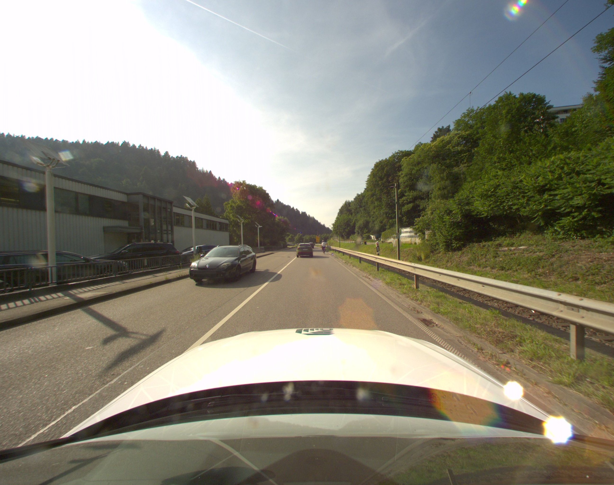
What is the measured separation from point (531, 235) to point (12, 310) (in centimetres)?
2296

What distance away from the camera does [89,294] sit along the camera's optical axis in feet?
21.0

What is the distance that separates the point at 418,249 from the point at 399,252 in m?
7.83

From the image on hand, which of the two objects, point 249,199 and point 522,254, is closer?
point 522,254

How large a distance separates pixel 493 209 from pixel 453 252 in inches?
205

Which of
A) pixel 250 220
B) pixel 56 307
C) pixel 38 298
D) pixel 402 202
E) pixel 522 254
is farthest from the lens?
pixel 402 202

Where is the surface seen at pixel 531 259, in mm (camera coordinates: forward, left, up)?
(12387, -11899, -960)

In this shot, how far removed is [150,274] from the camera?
1067cm

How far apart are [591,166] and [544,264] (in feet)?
15.7

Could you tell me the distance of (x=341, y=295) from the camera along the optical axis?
6.57m

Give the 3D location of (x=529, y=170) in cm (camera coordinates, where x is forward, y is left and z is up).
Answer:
(1353, -1286, 411)

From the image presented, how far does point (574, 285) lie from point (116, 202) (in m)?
29.2

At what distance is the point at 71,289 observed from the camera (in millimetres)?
7280

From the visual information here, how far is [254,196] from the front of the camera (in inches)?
1965

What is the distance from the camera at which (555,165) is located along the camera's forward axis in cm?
1199

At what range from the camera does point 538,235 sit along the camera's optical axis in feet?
45.8

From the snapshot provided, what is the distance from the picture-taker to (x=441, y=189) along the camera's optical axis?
55.3 m

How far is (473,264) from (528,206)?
4.80m

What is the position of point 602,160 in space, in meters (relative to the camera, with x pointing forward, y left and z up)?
(10.28, -13.03, 3.54)

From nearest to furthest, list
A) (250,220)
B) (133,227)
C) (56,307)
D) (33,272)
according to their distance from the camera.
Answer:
(56,307) < (33,272) < (133,227) < (250,220)

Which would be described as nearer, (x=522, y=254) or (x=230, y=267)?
(x=230, y=267)

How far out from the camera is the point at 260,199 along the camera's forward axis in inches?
2068
